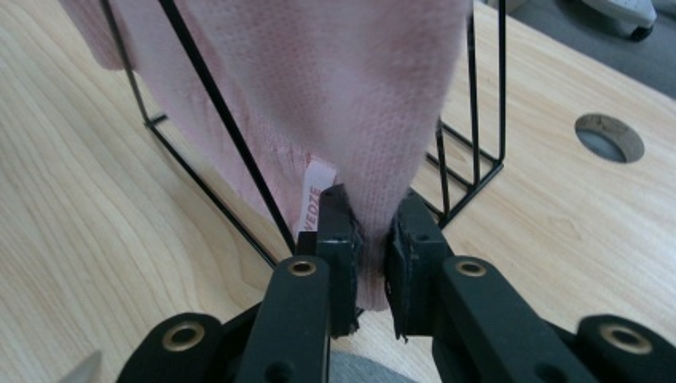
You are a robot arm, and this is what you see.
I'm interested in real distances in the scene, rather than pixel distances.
Q1. Estimate the distance that separates the spot at pixel (x=40, y=120) and the spot at pixel (x=192, y=248).
A1. ~15.6 centimetres

Q2. what is distance of the spot at pixel (x=225, y=280) to the camera
A2. ~18.6 centimetres

Q3. Which has the larger depth value, the spot at pixel (x=192, y=248) or the spot at pixel (x=40, y=120)?
A3. The spot at pixel (x=40, y=120)

